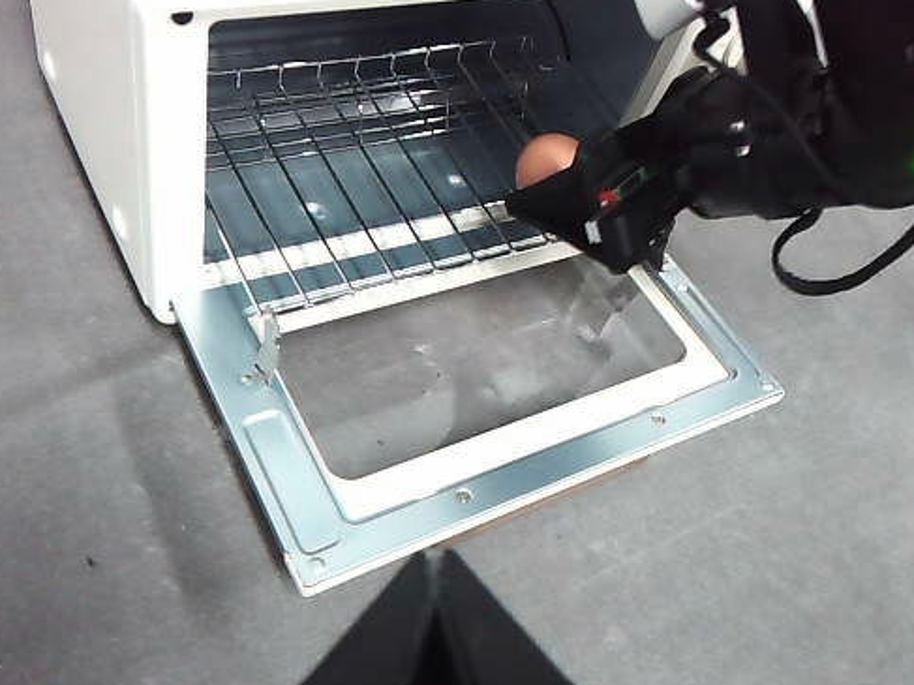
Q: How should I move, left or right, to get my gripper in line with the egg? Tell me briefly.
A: The egg? right.
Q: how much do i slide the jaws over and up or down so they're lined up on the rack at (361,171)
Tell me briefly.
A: Shift it 48mm left and 1mm up.
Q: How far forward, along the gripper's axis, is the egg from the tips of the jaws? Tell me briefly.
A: 385mm or so.
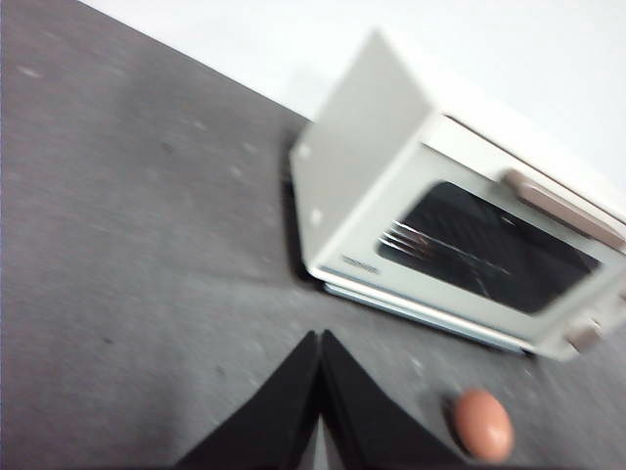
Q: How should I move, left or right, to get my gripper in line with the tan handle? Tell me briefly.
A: The tan handle? right.
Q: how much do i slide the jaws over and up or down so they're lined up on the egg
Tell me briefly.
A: Shift it 132mm right and 203mm down.
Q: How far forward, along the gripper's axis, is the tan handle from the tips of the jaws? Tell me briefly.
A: 206mm or so.
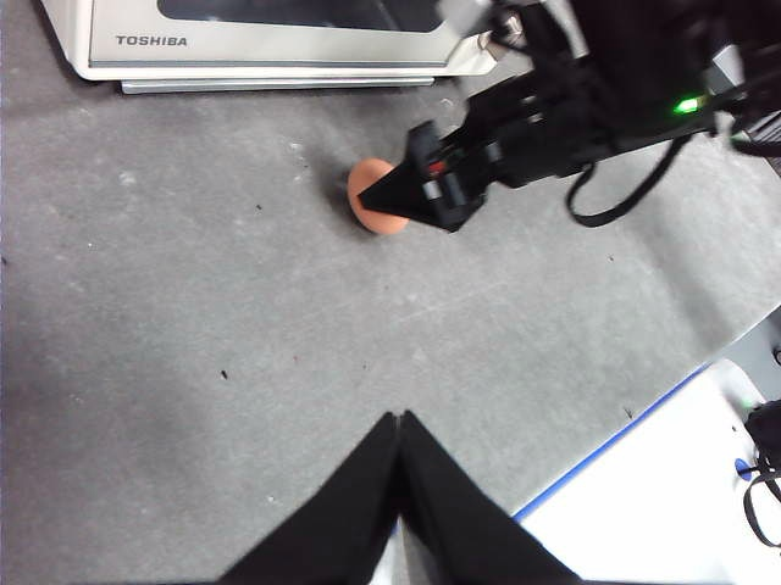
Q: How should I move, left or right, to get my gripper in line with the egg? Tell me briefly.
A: The egg? left.
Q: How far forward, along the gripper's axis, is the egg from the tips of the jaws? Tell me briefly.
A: 284mm or so.
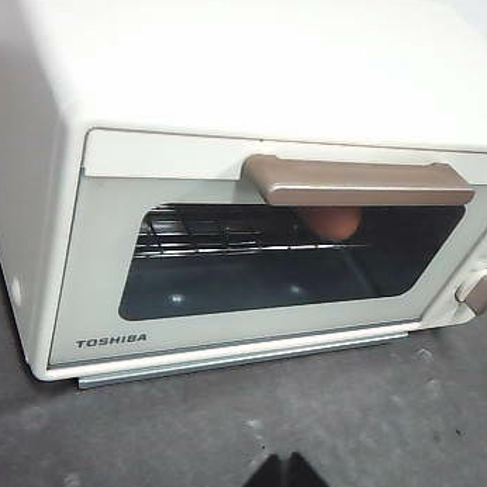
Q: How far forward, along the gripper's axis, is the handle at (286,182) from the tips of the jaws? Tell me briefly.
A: 189mm or so.
